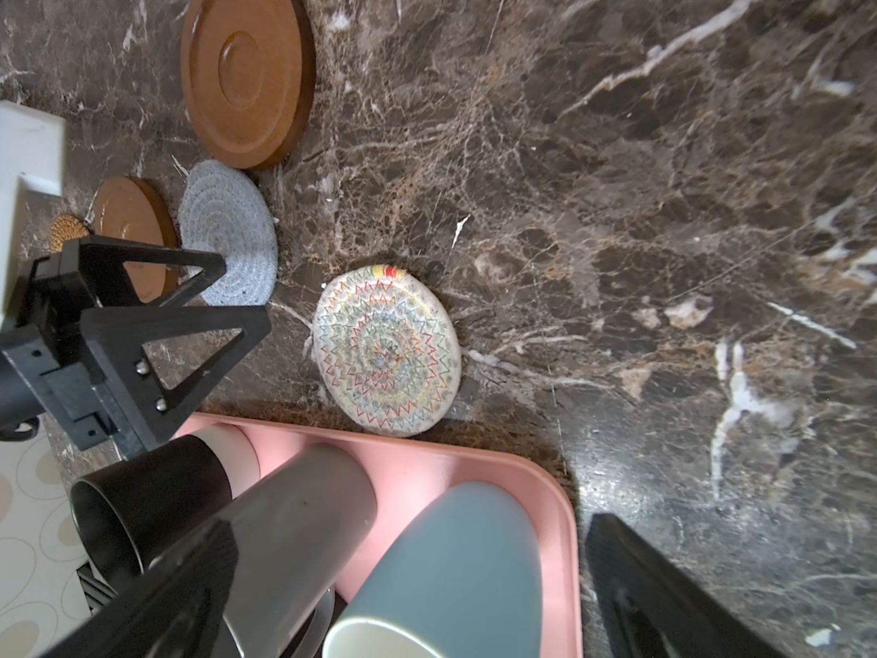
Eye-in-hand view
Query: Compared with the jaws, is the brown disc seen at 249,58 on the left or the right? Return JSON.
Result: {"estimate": "left"}
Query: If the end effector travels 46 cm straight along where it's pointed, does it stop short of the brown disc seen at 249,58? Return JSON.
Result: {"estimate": false}
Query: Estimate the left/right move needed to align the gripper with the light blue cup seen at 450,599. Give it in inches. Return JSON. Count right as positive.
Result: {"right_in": 0.6}
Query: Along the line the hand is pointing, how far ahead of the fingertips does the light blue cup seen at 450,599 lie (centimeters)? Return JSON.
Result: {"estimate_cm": 1.9}
